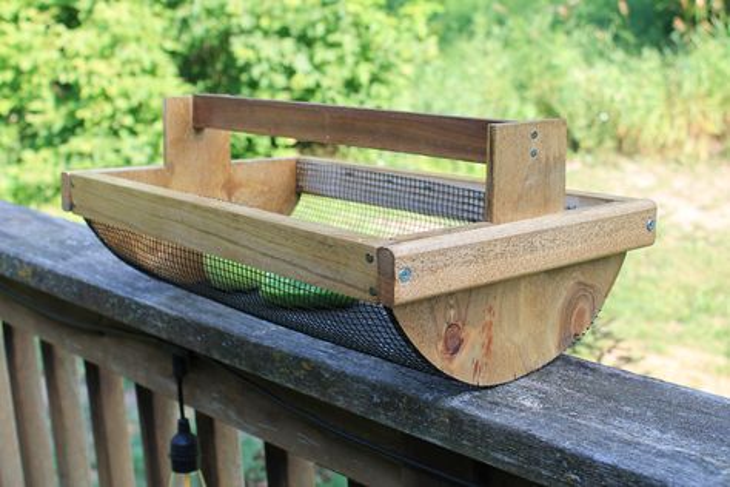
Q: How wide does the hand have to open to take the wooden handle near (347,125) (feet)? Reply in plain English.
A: 0.1 ft wide.
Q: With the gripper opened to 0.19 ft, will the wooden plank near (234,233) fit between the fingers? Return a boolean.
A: True
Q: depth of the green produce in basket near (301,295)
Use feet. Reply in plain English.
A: Close to 4.9 ft.
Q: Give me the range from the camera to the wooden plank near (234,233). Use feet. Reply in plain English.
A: 4.8 ft.
